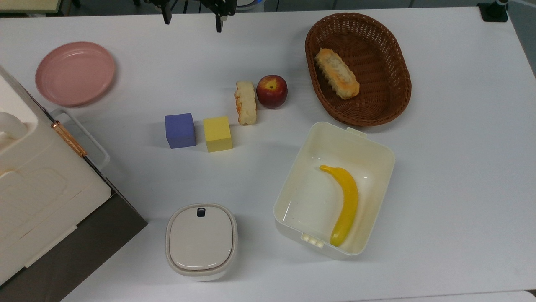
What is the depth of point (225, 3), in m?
0.594
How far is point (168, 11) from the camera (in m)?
0.647
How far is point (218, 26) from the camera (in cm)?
64.3
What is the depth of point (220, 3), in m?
0.622
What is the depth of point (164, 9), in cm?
63.0
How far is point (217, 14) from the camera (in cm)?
61.7
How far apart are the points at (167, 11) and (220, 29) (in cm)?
9.4
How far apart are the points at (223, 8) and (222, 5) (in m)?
0.009
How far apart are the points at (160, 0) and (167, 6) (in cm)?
2.9
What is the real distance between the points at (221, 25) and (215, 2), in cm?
4.0
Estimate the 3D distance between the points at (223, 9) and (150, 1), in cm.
12.3
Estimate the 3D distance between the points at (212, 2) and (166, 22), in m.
0.105
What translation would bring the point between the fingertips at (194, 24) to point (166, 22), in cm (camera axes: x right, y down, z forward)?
-4.6, 0.0, -0.7
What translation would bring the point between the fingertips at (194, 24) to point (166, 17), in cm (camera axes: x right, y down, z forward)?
-4.4, -0.5, -1.6
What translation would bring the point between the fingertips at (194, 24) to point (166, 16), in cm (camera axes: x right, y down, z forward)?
-4.4, -0.7, -1.7
